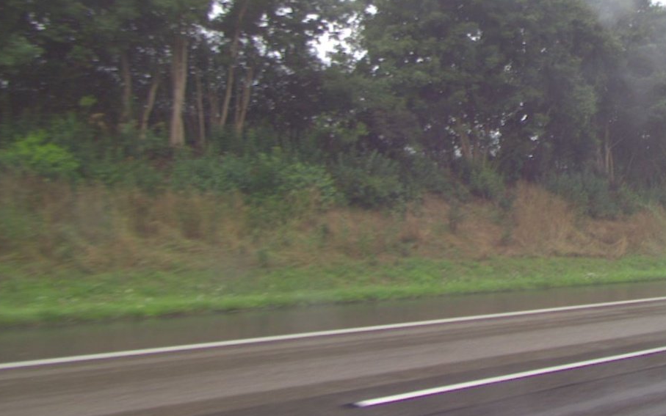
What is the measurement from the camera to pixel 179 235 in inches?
701

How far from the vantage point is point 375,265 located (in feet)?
62.8

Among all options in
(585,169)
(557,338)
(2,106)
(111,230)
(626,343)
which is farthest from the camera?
(585,169)

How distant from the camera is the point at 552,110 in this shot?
2763cm

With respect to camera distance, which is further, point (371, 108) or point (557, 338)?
point (371, 108)

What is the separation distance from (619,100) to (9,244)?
26298mm

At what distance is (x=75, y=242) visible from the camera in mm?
16333

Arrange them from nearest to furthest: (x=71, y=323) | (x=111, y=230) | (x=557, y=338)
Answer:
(x=557, y=338)
(x=71, y=323)
(x=111, y=230)

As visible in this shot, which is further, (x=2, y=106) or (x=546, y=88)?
(x=546, y=88)

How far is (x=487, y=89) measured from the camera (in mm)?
27656

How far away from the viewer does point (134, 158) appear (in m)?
19.2

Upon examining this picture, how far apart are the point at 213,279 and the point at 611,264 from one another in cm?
1386

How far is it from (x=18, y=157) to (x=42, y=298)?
4.46 m

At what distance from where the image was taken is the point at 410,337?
965cm

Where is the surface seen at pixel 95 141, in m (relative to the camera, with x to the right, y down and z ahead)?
(-5.86, -1.58, 19.69)

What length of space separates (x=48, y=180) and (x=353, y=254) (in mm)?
7325

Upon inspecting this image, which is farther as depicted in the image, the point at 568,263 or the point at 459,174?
the point at 459,174

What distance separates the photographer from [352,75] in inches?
916

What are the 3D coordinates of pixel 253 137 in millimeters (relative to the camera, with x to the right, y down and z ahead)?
(-2279, -2030, 22571)

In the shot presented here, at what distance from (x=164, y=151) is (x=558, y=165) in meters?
16.5

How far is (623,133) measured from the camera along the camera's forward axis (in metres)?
32.8

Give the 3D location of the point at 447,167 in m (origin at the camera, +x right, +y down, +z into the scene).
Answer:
(4.01, -1.36, 25.16)

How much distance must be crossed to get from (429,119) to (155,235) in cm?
1187
